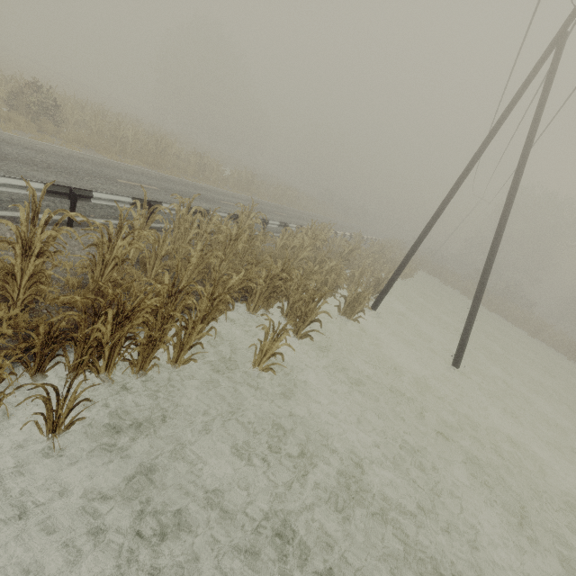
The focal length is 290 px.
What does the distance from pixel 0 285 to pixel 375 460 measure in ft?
23.4

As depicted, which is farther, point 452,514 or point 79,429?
point 452,514

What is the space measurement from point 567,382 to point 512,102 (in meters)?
20.3

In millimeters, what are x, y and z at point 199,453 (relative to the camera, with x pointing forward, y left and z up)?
(4172, 1284, -2392)

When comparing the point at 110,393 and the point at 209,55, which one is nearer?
the point at 110,393

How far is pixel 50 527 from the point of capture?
9.37 ft

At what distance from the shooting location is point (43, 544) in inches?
108

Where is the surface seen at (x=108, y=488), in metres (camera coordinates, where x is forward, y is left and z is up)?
(3.34, 2.08, -2.32)

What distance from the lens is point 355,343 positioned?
32.2 ft

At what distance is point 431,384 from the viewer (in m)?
9.76

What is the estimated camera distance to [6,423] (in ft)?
11.2

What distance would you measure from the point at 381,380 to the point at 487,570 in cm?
423

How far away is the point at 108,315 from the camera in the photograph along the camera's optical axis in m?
3.72

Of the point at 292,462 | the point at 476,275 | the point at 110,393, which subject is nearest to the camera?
the point at 110,393

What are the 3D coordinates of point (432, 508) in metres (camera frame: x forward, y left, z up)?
(5.23, -2.62, -4.01)

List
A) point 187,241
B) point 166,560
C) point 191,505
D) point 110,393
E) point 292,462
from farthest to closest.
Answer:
point 187,241 → point 292,462 → point 110,393 → point 191,505 → point 166,560

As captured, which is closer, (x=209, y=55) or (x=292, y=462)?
(x=292, y=462)

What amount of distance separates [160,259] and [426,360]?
10.4 metres

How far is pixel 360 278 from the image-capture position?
1336 centimetres
